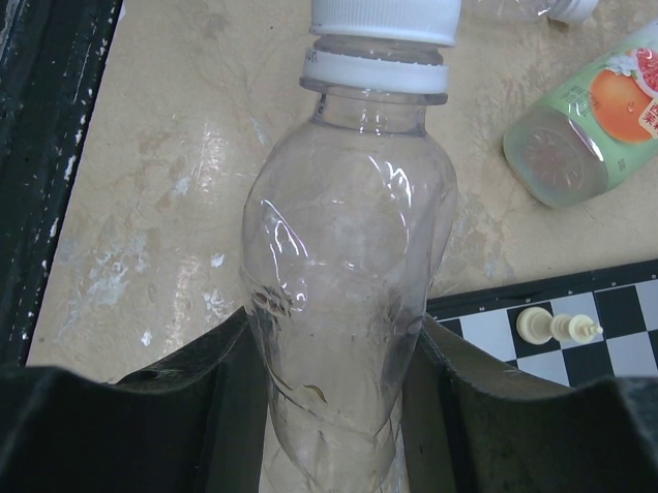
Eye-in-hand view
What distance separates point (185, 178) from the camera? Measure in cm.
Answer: 29.5 cm
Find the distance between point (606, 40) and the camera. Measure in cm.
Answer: 35.5 cm
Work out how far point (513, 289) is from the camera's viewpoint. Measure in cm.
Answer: 28.8 cm
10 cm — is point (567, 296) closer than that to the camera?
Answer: no
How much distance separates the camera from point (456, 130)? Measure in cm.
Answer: 32.5 cm
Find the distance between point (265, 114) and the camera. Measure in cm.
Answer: 30.9 cm
